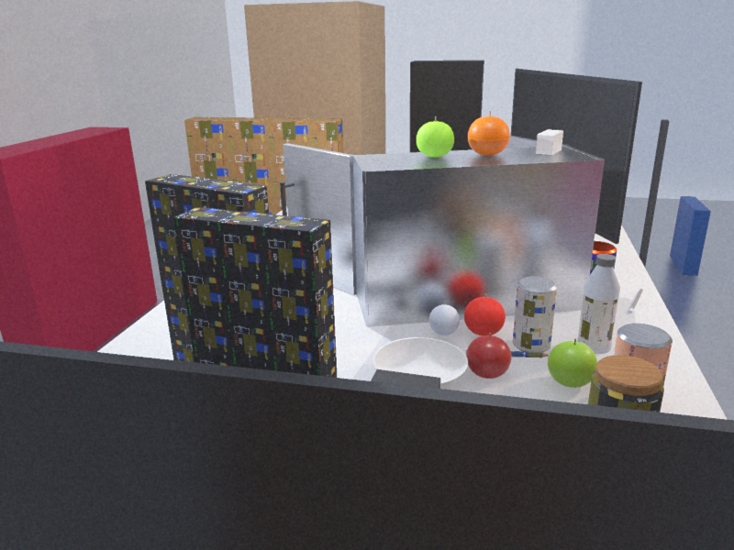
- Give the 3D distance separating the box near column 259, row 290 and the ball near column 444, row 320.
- Approximately 422 millimetres.
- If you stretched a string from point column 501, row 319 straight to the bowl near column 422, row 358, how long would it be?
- Approximately 172 millimetres.
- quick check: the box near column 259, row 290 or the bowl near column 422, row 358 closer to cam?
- The box.
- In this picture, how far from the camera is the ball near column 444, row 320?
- Approximately 1080 millimetres.
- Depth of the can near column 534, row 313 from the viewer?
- Approximately 1012 millimetres.
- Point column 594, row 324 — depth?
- Approximately 1020 millimetres.
